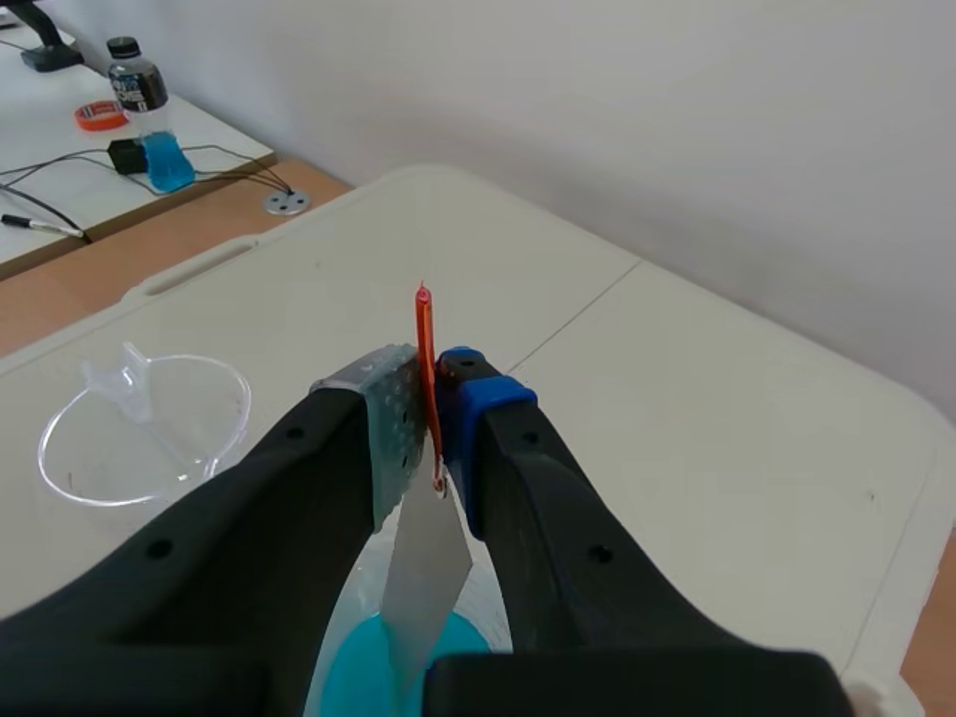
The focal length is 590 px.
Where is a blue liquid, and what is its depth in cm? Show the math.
Location: (171, 171)
Edges: (148, 169), (183, 152)
Size in the image = sqrt((183 - 148)^2 + (169 - 152)^2) = 39 px
Physical size: about 6.2 cm
Depth = focal length * physical size / size in the image = 590 * 6.2 / 39 = 93.8 cm
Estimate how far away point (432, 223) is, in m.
0.546
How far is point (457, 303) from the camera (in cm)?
46.9
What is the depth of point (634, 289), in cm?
48.9
